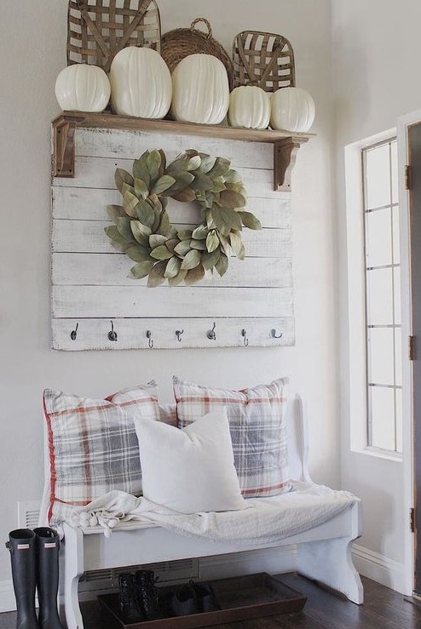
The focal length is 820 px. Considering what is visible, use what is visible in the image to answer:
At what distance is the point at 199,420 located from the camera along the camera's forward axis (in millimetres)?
3435

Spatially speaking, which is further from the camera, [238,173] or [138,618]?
[238,173]

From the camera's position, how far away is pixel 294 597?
3.45m

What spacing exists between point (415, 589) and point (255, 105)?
230cm

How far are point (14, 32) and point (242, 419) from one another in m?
1.99

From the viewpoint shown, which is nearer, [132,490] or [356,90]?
[132,490]

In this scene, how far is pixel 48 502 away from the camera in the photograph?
3371 mm

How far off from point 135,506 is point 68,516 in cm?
27

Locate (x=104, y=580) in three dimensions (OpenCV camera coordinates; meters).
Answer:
(-0.48, 1.20, 3.66)

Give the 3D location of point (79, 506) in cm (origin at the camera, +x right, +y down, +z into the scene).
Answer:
(-53, 77, 328)

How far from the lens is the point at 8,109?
11.8ft

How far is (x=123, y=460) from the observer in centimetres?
340

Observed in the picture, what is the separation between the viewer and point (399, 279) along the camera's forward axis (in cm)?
388

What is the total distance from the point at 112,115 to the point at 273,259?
3.49ft

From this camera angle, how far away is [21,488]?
3570 mm

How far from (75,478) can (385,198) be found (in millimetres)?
1977

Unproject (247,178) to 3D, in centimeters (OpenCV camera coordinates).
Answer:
(18, -67, 400)

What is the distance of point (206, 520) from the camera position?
10.4ft

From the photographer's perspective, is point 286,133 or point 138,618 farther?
point 286,133

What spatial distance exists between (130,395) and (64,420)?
33cm

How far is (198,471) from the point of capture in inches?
128
